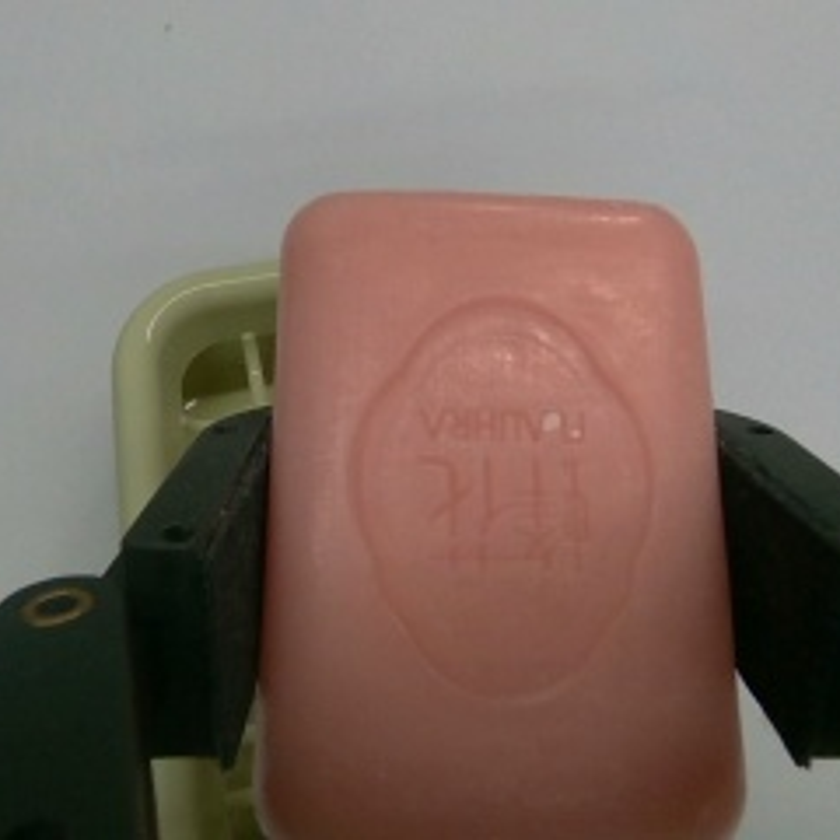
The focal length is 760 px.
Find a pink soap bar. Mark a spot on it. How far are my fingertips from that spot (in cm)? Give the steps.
Where the fingertips would meet: at (467, 470), depth ~ 11.4 cm
Pink soap bar: at (498, 691), depth ~ 7.0 cm
Forward = object depth - fingertip depth = 7.0 - 11.4 = -4.4 cm
Right of the fingertips ~ -0.1 cm
Down from the fingertips ~ 1.8 cm
Straight-line distance = sqrt(forward**2 + right**2 + down**2) = sqrt((-4.4)**2 + (-0.1)**2 + 1.8**2) = 4.8 cm
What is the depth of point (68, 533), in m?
0.163
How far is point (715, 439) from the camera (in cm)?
8.4
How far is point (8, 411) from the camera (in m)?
0.173
